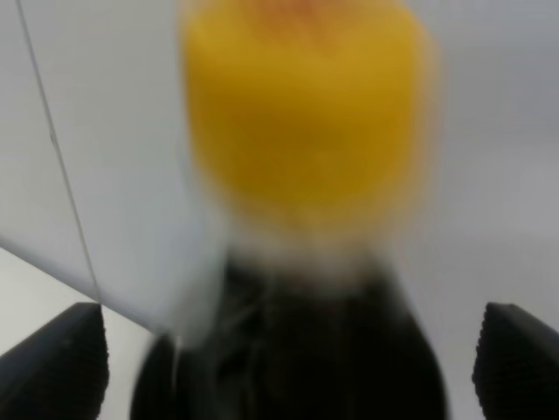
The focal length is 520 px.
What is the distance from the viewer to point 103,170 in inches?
11.38

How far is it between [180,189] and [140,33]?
7.6 centimetres

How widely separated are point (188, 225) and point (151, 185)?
28 millimetres

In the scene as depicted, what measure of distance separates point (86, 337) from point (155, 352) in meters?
0.23

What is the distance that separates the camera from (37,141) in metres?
0.31

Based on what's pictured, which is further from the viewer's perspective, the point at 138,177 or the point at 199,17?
the point at 138,177

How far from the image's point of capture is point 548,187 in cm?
17.5

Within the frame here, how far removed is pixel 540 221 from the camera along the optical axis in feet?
0.60

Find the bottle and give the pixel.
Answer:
(297, 157)

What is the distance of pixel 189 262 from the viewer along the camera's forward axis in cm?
29.6

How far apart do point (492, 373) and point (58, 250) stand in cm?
31.4

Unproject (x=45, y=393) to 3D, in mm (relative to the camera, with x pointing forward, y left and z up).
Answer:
(90, 39, -30)

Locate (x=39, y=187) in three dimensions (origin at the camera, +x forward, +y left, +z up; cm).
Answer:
(33.4, 14.9, 1.6)

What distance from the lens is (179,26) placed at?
8.57 inches

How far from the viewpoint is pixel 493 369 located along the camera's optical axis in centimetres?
11.5

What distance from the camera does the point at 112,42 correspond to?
0.775ft

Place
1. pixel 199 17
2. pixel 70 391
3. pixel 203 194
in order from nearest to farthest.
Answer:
pixel 70 391, pixel 199 17, pixel 203 194

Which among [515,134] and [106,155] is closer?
[515,134]
